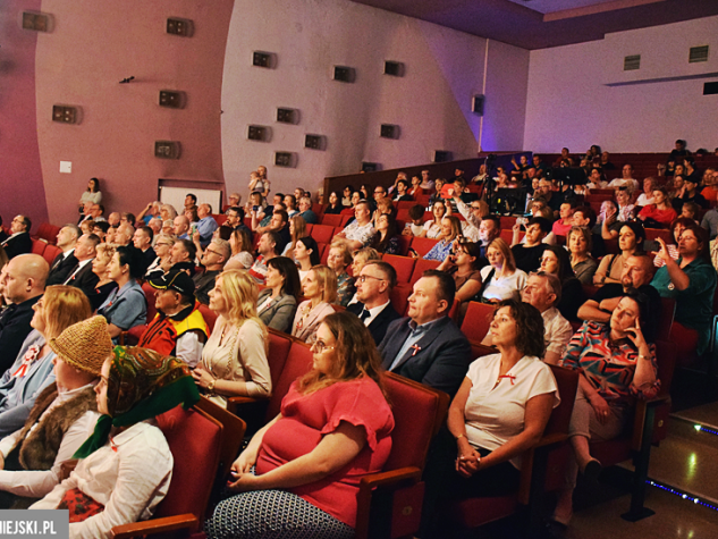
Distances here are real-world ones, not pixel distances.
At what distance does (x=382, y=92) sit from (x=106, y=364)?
9.40m

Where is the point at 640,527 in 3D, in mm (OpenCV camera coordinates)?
(991, 907, 2173)

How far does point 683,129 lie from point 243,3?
753 cm

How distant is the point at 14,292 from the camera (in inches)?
97.6

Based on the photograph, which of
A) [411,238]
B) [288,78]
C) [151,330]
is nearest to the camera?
[151,330]

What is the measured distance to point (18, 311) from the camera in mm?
2411

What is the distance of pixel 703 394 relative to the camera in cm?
325

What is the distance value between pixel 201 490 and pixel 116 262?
6.77ft

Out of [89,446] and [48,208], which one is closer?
[89,446]

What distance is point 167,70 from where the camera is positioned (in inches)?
326

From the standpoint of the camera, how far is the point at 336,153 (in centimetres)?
993

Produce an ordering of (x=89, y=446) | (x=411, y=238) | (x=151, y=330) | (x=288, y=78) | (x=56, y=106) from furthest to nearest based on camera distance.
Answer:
(x=288, y=78) → (x=56, y=106) → (x=411, y=238) → (x=151, y=330) → (x=89, y=446)

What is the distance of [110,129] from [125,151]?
1.09 ft

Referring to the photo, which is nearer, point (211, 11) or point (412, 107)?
point (211, 11)

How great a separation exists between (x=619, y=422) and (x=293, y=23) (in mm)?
8342

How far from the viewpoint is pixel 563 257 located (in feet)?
10.5

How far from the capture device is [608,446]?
222 centimetres

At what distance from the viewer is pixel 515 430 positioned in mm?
1947

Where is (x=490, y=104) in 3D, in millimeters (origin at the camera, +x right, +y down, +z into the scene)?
(2563, -3211, 11864)

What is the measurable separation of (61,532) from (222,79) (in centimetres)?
817

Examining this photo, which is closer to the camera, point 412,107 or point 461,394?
point 461,394

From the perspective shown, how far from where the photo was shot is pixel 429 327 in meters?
2.24

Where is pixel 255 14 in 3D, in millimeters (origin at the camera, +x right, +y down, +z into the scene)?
(-1515, -3742, 8792)
